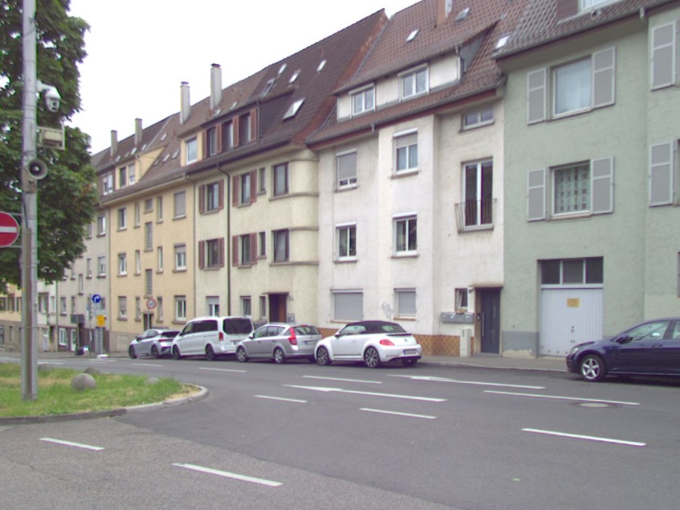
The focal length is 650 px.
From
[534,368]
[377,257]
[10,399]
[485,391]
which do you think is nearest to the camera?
[10,399]

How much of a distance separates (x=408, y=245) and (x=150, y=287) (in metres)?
20.8

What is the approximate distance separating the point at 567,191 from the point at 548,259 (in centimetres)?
214

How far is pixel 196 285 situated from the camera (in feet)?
119

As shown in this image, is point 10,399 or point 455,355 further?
point 455,355

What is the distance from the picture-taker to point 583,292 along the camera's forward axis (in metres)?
19.9

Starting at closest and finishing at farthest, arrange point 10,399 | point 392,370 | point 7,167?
1. point 10,399
2. point 7,167
3. point 392,370

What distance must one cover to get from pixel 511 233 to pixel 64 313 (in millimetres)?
44787

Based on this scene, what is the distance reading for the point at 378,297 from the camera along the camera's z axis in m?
26.2

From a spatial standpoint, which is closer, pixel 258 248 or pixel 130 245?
pixel 258 248

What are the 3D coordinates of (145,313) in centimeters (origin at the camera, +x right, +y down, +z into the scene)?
(-1255, 369, 4155)

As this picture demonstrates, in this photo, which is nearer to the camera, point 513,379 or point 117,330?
point 513,379

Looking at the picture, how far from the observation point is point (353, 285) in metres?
27.5

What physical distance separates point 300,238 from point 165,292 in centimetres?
1367

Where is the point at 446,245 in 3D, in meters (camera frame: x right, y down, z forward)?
(3.82, -0.29, 23.70)

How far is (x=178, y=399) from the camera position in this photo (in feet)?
41.5

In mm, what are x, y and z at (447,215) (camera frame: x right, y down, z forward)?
(3837, -1357, 23792)

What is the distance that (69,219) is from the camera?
15.3 meters

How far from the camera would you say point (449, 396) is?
12.4m

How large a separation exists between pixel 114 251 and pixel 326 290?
2313cm

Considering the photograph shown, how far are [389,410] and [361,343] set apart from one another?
9.94 m

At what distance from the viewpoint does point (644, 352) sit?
13910 mm

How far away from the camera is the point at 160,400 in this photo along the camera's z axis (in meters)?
12.0
